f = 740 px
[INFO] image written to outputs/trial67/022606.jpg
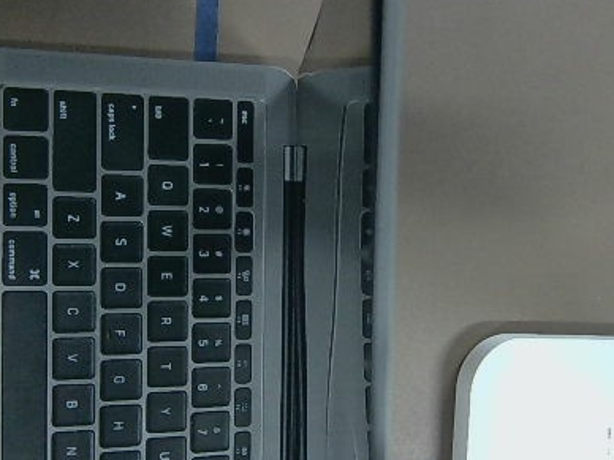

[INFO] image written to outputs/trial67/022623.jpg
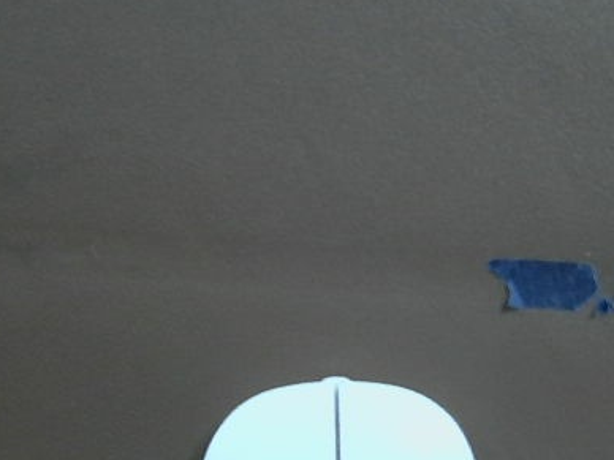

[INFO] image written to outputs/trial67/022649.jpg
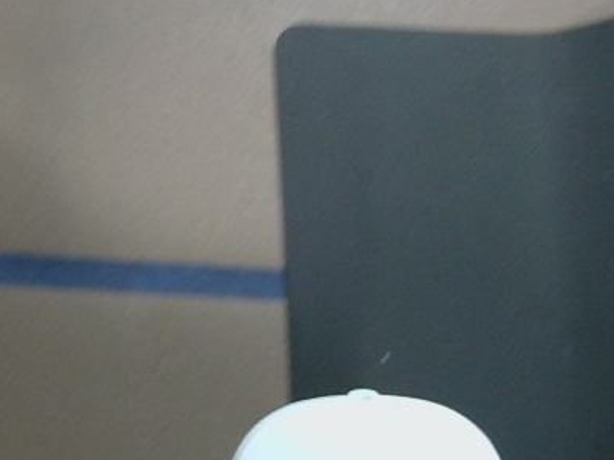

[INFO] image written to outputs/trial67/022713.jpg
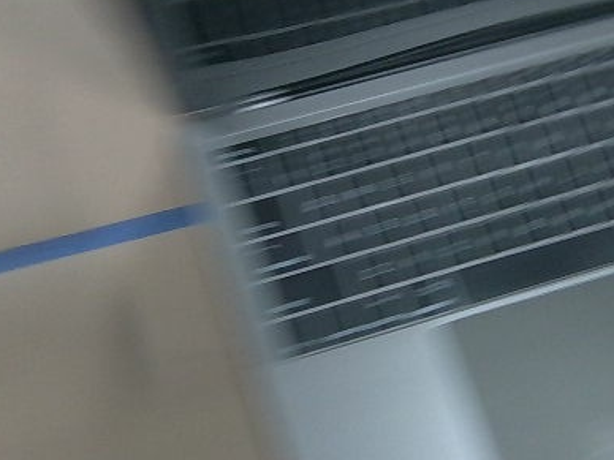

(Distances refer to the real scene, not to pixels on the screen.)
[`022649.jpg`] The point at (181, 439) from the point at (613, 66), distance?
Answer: Around 19.2cm.
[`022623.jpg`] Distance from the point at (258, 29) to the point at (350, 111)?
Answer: ~2.5cm
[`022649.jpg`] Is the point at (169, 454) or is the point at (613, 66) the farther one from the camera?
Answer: Looks like the point at (613, 66).
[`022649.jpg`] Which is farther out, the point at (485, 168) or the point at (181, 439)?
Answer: Looks like the point at (485, 168).
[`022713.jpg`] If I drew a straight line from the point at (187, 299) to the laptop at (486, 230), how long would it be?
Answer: About 14.2cm, straight-line.
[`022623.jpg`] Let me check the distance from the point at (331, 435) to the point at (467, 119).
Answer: It comes to 6.8cm.
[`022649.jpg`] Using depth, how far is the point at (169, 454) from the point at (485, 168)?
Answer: About 13.7cm.
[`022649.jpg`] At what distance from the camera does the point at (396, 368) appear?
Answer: It's 22.7cm away.
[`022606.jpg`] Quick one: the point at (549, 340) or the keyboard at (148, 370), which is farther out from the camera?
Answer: That would be the point at (549, 340).
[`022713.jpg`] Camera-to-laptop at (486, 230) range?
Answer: Roughly 34.3cm.
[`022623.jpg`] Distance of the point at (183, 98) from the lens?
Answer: Maybe 15.1cm.
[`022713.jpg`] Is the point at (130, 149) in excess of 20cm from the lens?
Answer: yes
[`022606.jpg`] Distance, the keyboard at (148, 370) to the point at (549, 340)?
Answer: That's roughly 19.9cm.
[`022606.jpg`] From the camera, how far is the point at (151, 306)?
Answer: About 31.2cm from the camera.
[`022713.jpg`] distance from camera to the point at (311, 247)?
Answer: Approximately 33.7cm.
